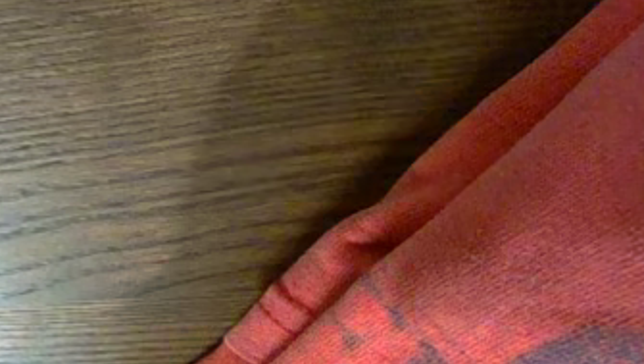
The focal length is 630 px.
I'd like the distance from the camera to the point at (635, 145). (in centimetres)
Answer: 11.3 cm
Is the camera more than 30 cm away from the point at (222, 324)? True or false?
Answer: False
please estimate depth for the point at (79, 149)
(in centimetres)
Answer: 13.0 cm
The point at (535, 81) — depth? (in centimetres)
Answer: 13.1 cm
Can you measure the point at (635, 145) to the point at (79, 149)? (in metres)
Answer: 0.106 m
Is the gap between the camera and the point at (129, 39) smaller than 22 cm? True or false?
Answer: True
